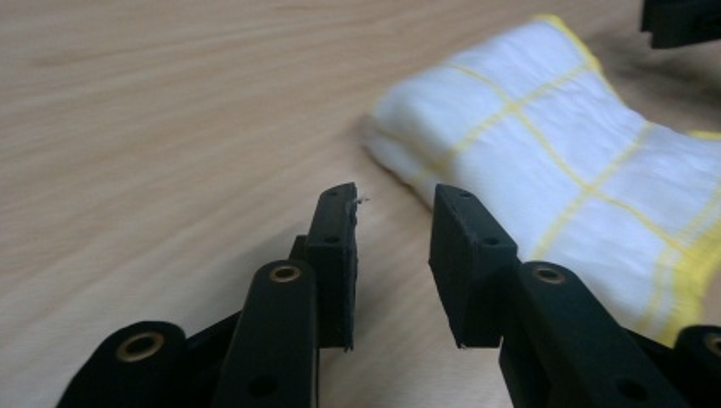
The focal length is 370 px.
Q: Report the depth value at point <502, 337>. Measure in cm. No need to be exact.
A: 8 cm
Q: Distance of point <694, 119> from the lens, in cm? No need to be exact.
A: 23 cm
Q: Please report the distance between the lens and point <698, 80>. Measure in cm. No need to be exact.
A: 26 cm
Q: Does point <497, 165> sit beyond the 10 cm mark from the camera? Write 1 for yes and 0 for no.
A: 1
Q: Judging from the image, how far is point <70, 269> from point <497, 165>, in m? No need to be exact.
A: 0.14 m
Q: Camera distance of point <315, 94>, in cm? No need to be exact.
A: 18 cm
